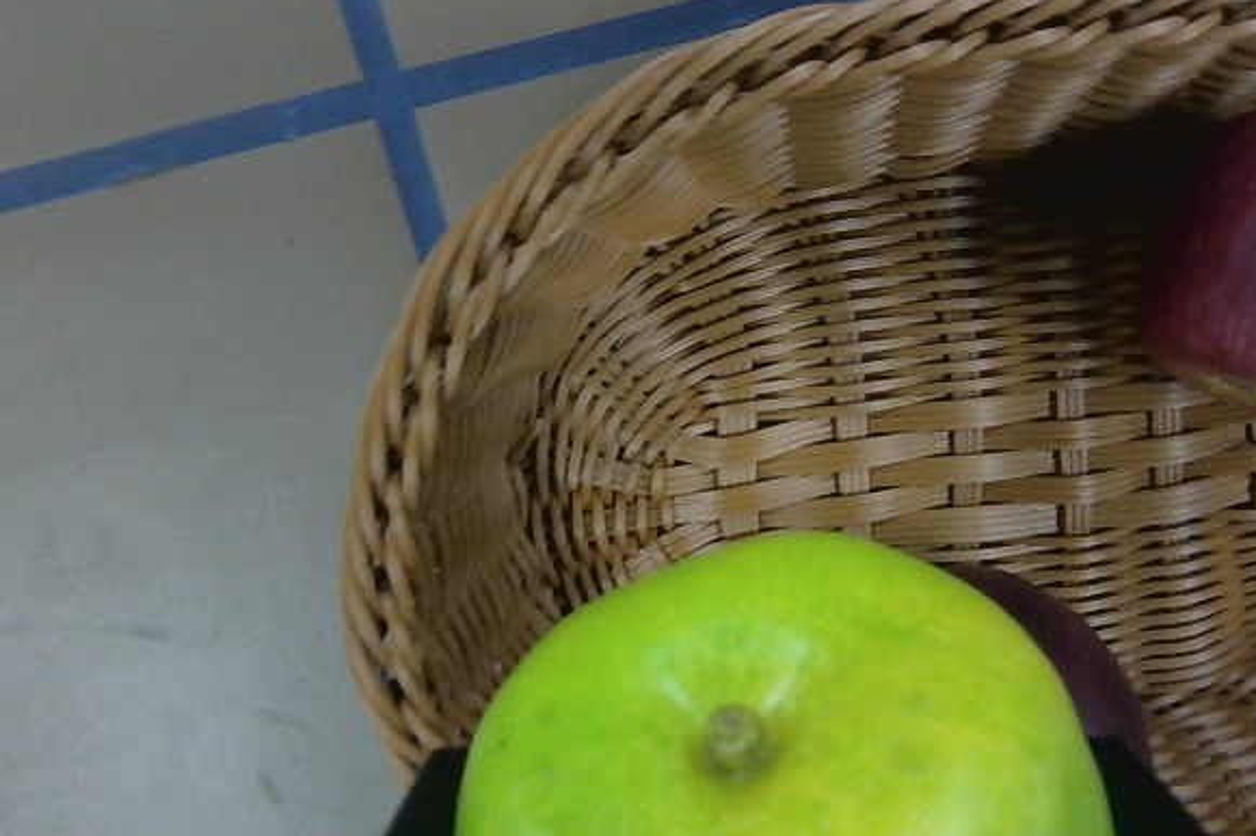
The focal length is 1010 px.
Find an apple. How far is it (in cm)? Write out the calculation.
Location: (794, 729)
Endpoints: (478, 729), (1079, 729)
Size in pixels = 1079 - 478 = 601 px
True size: about 8.1 cm
Depth = focal length * true size / size in pixels = 1010 * 8.1 / 601 = 13.6 cm
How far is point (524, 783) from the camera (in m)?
0.126
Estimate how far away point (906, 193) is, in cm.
27.4
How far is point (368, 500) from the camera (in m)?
0.211
